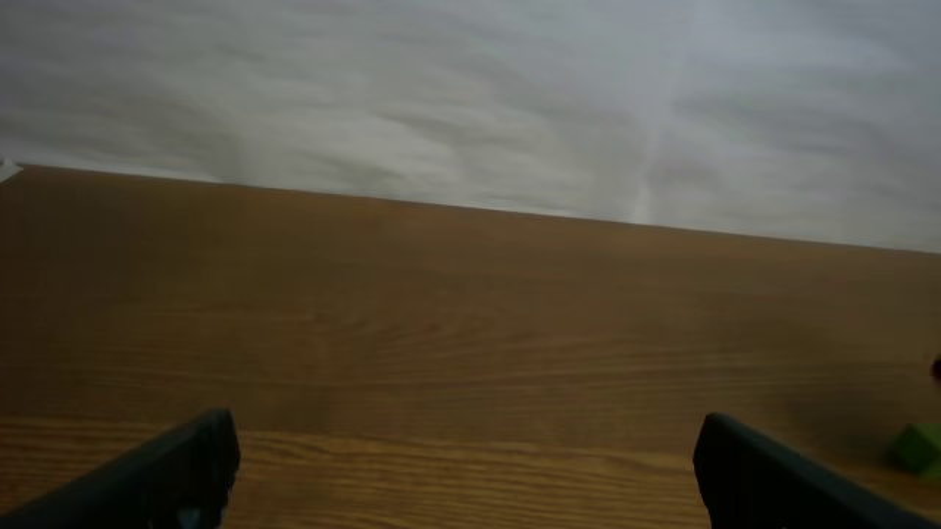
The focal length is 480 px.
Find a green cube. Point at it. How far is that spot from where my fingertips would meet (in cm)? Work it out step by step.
Where the fingertips would meet: at (461, 442), depth ≈ 9.6 cm
Green cube: at (916, 448), depth ≈ 33.1 cm
Ahead = object depth − fingertip depth = 33.1 − 9.6 = 23.5 cm
Right of the fingertips ≈ 31.9 cm
Down from the fingertips ≈ 9.2 cm
Distance = √(ahead² + right² + down²) = √(23.5² + 31.9² + 9.2²) = 40.7 cm
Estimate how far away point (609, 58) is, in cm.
54.8
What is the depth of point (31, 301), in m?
0.376
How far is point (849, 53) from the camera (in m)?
0.545
